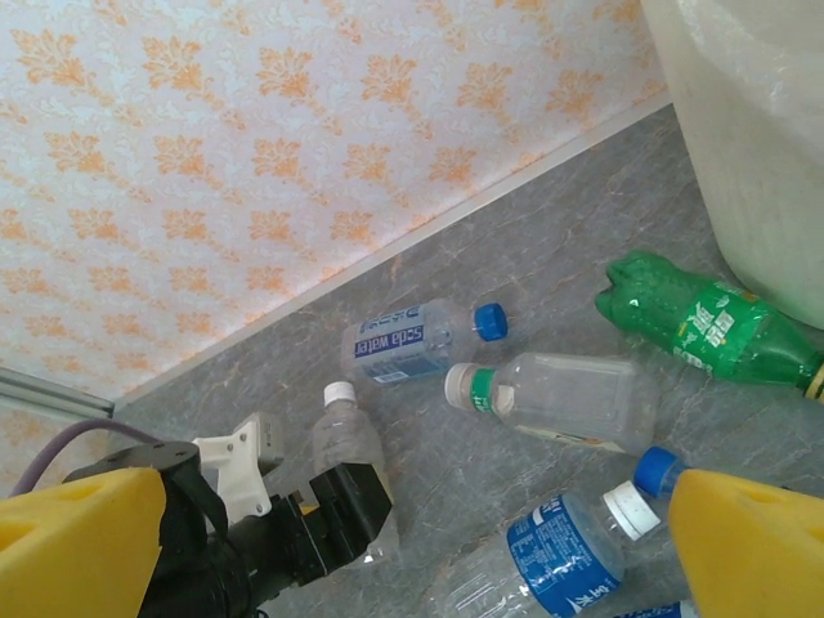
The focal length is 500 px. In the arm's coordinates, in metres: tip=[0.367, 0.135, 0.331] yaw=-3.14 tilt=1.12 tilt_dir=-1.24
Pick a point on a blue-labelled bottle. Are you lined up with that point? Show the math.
Blue-labelled bottle: at (554, 567)
Spot straight below the gripper: (695, 582)
Gap right in the image: about -0.068 m
Gap up in the image: about 0.007 m
Image right, in the arm's axes = (cos(yaw), sin(yaw)) = (cos(-3.14), sin(-3.14)) = (-1.000, -0.002)
Image up, in the arm's axes = (-sin(yaw), cos(yaw)) = (0.002, -1.000)
Move = gap right * image right + gap up * image up = -0.068 * (-1.000, -0.002) + 0.007 * (0.002, -1.000) = (0.068, -0.007) m
Target = tip + move = (0.367, 0.135) + (0.068, -0.007) = (0.435, 0.128) m
Length of the move = sqrt(0.068^2 + (-0.007)^2) = 0.068 m
Lined up (within 0.02 m)? 0.068 >= 0.02, so no
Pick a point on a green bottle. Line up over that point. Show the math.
Green bottle: at (702, 328)
Spot straight below the gripper: (695, 582)
Gap right in the image: about 0.050 m
Gap up in the image: about 0.139 m
Image right, in the arm's axes = (cos(yaw), sin(yaw)) = (cos(-3.14), sin(-3.14)) = (-1.000, -0.002)
Image up, in the arm's axes = (-sin(yaw), cos(yaw)) = (0.002, -1.000)
Move = gap right * image right + gap up * image up = 0.050 * (-1.000, -0.002) + 0.139 * (0.002, -1.000) = (-0.050, -0.139) m
Target = tip + move = (0.367, 0.135) + (-0.050, -0.139) = (0.317, -0.004) m
Length of the move = sqrt((-0.050)^2 + (-0.139)^2) = 0.148 m
Lined up to begin with (within 0.02 m)? 0.148 >= 0.02, so no
